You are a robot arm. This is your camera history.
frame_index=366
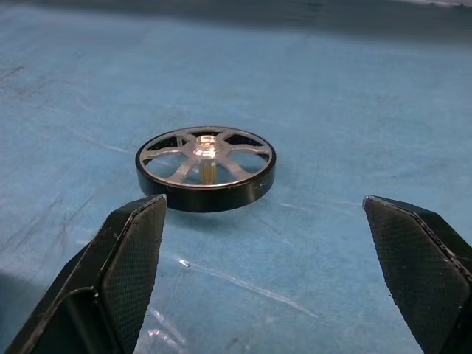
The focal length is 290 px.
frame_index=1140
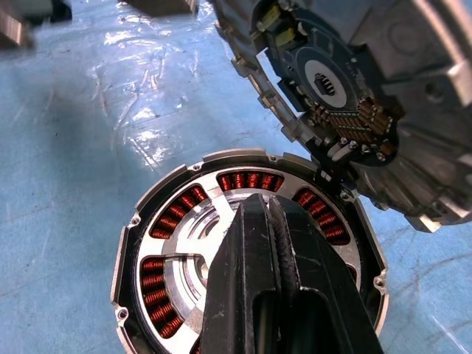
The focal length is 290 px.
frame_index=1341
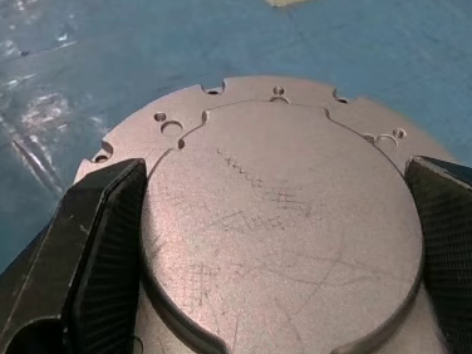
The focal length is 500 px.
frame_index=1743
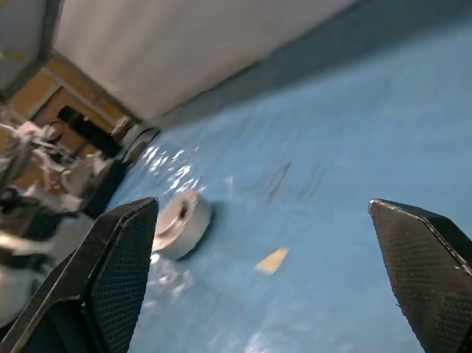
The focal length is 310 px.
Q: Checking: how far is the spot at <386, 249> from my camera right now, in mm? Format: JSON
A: {"estimate_mm": 95}
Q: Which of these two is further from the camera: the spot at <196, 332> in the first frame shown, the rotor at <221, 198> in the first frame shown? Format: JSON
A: {"estimate": "rotor at <221, 198> in the first frame shown"}
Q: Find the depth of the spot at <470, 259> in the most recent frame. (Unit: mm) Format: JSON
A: {"estimate_mm": 64}
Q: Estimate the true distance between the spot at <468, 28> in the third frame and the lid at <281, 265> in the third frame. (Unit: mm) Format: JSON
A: {"estimate_mm": 176}
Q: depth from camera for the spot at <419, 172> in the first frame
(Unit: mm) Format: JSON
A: {"estimate_mm": 195}
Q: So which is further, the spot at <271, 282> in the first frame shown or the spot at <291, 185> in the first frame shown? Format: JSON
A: {"estimate": "spot at <291, 185> in the first frame shown"}
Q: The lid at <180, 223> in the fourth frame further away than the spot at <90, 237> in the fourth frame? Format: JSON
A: {"estimate": true}
